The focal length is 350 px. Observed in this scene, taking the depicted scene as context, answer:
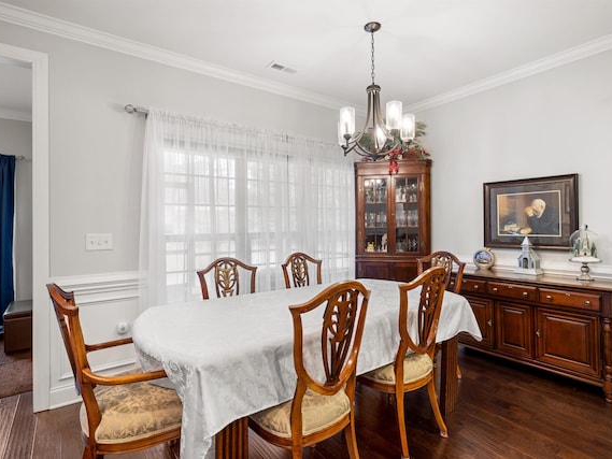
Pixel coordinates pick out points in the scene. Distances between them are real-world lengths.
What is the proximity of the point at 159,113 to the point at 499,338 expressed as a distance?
3.64 m

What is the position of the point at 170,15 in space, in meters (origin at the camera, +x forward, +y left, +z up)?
(2.60, 0.99, 1.56)

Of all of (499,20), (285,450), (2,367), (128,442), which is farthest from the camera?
(2,367)

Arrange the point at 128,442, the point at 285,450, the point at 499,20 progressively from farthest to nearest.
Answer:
the point at 499,20 > the point at 285,450 > the point at 128,442

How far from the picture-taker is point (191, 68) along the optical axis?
3318 mm

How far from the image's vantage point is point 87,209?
9.34ft

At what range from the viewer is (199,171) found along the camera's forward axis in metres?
3.30

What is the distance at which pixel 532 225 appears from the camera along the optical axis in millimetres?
3381

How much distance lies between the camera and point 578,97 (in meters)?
3.11

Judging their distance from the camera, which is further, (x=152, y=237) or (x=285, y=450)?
(x=152, y=237)

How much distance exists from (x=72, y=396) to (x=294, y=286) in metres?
1.92

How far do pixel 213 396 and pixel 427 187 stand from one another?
358cm

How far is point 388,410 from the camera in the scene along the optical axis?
250 cm

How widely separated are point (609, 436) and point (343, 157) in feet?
11.3

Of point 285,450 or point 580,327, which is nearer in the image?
point 285,450

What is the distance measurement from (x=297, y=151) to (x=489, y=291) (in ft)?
7.99

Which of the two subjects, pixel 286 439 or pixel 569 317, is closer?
pixel 286 439

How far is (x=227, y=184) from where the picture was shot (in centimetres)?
346

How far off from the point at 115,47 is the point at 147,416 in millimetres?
2839

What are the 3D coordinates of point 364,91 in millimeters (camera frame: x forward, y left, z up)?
(4083, -675, 1595)

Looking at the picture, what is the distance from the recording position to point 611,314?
255 centimetres

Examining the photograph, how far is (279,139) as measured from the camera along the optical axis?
385 centimetres

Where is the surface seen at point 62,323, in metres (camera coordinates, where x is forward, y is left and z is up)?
(1.53, 1.03, -0.40)
